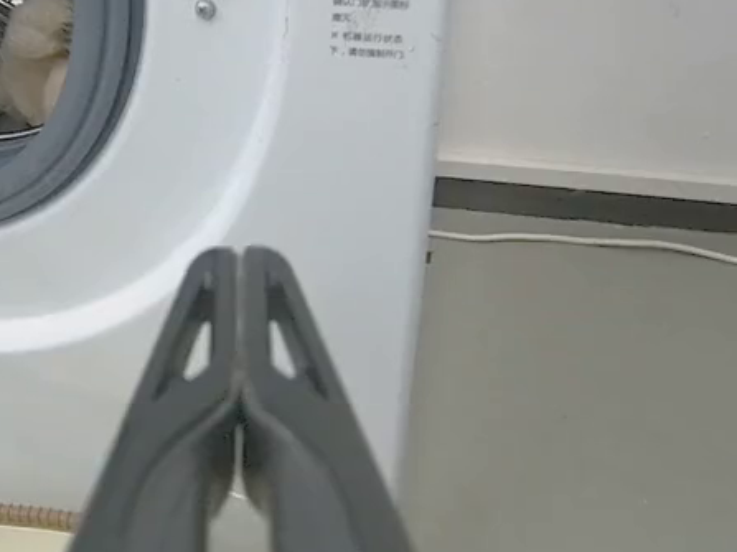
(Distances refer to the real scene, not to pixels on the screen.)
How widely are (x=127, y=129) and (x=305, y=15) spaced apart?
0.390 feet

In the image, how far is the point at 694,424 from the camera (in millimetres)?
785

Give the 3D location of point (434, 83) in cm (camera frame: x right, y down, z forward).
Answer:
(2.5, -7.8, 32.7)

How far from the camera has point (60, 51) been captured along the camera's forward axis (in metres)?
0.53

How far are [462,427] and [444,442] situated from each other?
2.4cm

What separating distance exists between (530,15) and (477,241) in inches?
10.23

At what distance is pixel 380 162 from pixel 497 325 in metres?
0.54

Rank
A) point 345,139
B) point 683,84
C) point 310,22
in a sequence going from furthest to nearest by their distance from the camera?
point 683,84
point 345,139
point 310,22

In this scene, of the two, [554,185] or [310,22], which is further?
[554,185]

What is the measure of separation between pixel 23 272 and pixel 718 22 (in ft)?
2.33

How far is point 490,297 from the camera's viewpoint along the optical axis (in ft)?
2.97

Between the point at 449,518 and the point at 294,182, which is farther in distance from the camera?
the point at 449,518

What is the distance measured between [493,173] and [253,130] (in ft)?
2.11

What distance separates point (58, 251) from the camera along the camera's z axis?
0.44 meters

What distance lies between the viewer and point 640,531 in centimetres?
69.8

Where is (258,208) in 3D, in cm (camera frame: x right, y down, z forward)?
(-5.2, -3.2, 37.2)

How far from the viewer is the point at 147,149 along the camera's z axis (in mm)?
385

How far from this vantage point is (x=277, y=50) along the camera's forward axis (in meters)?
0.33

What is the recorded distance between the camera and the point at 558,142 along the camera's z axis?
94.6 centimetres

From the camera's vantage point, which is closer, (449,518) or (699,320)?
(449,518)

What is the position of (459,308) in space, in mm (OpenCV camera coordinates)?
(90, 32, 886)

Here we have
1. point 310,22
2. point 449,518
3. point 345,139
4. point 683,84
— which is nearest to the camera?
point 310,22

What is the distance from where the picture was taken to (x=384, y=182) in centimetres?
35.7
